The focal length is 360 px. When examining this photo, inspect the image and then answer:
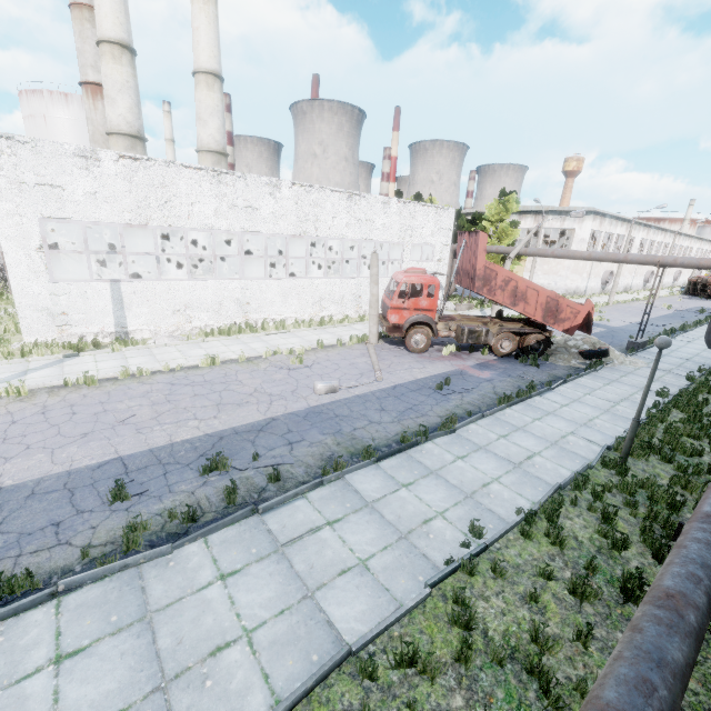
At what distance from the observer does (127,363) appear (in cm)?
1389

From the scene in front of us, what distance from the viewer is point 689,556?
194 inches

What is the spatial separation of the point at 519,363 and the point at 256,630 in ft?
51.4

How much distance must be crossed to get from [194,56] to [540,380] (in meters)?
38.6

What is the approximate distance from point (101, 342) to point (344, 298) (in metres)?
13.7

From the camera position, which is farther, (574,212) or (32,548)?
(574,212)

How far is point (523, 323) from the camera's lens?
18.0 metres

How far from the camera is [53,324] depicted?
590 inches

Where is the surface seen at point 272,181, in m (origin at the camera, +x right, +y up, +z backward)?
(-4.37, 9.19, -18.78)

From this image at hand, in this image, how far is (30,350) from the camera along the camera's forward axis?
1412cm

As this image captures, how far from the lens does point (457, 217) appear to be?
33.1 m

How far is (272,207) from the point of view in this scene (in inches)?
755

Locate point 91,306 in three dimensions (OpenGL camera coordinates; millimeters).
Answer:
(-11573, 2169, -15594)

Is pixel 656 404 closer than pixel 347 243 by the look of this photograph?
Yes

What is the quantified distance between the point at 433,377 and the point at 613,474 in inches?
273

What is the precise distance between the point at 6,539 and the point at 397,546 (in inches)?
262

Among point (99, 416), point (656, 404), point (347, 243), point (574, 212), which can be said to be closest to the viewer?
point (99, 416)

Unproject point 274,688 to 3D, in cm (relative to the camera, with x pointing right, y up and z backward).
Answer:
(-96, -399, -426)

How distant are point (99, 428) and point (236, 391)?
389 cm

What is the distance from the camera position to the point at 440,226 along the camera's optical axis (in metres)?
27.4

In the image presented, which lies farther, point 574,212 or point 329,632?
point 574,212

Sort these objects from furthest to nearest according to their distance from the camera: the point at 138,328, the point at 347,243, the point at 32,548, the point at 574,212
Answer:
the point at 347,243, the point at 574,212, the point at 138,328, the point at 32,548

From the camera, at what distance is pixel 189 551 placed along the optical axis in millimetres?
5988
